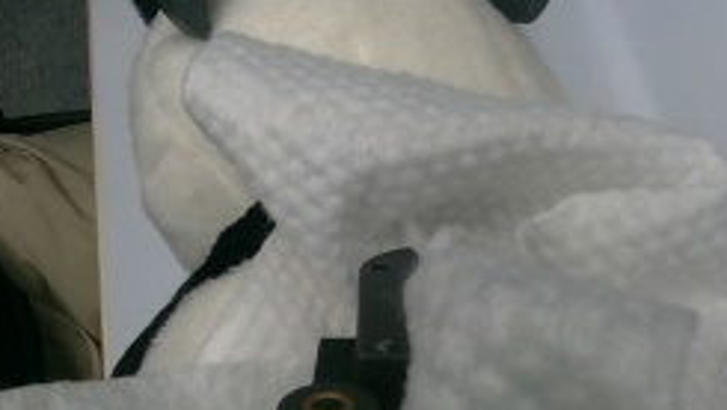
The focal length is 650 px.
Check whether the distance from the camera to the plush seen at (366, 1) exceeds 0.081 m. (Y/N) Y
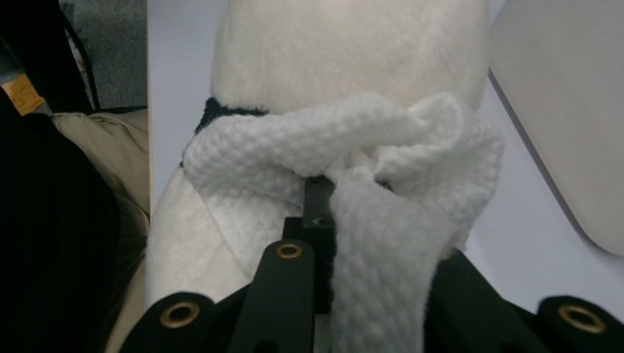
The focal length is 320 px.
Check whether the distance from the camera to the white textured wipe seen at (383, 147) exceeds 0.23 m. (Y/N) N
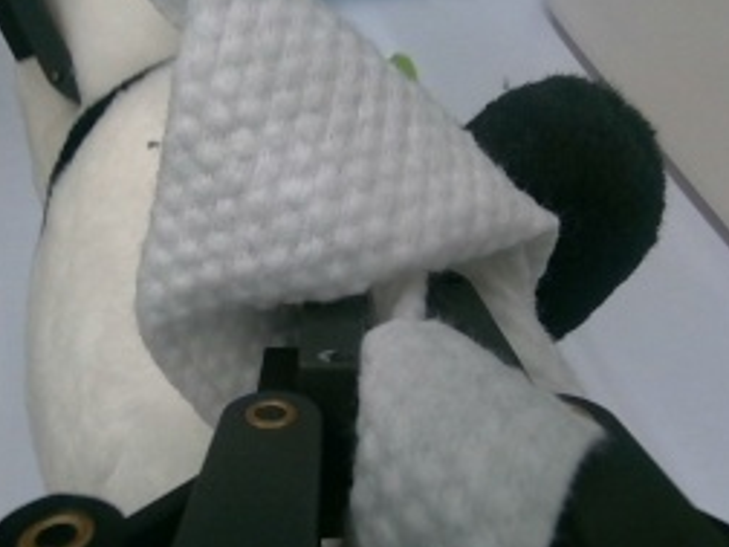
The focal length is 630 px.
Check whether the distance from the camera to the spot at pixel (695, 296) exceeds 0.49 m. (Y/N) N
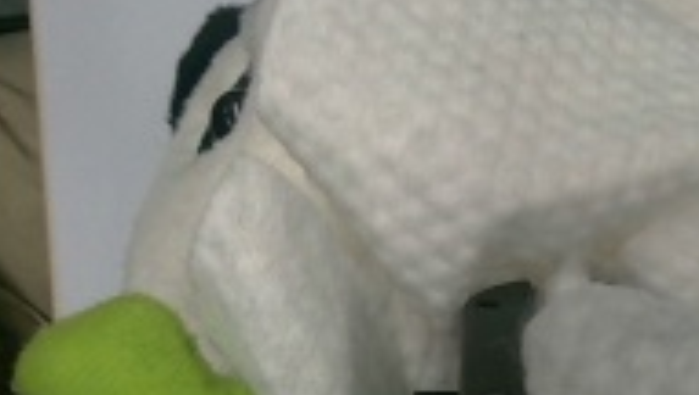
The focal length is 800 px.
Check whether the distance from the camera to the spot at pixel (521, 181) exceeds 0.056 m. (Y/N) Y
